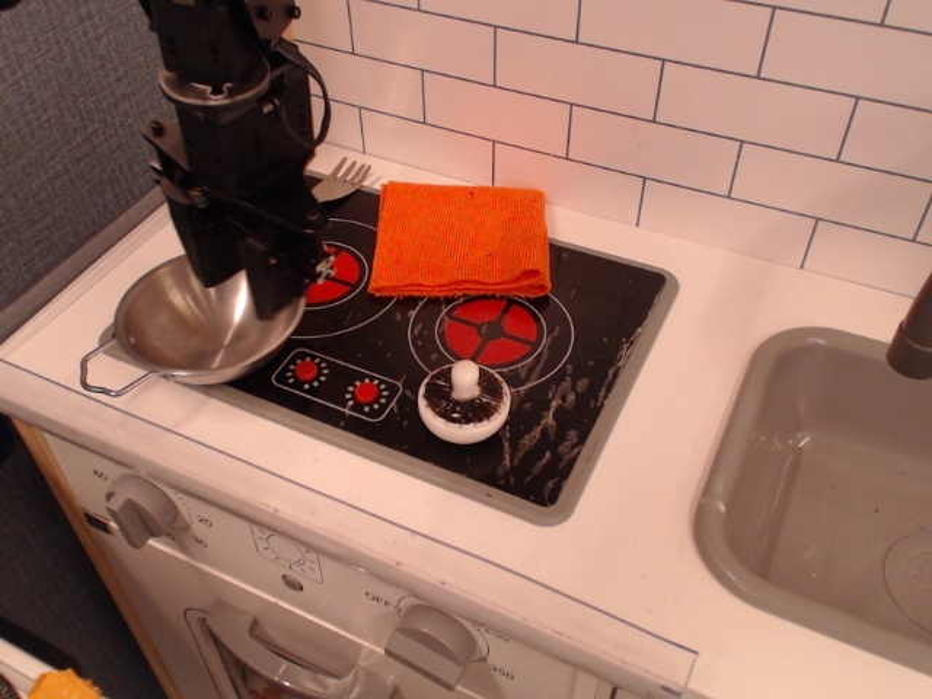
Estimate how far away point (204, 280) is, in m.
0.404
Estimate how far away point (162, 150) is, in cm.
37.0
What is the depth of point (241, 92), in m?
0.318
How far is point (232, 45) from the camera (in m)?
0.309
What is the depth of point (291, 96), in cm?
34.8
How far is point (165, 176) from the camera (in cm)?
38.8
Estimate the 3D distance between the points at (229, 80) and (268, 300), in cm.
9.6
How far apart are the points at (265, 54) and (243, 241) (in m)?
0.073
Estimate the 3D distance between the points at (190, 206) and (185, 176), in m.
0.013
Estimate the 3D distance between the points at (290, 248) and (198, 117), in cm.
6.0
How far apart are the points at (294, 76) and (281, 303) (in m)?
0.100
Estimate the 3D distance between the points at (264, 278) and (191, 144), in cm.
5.9
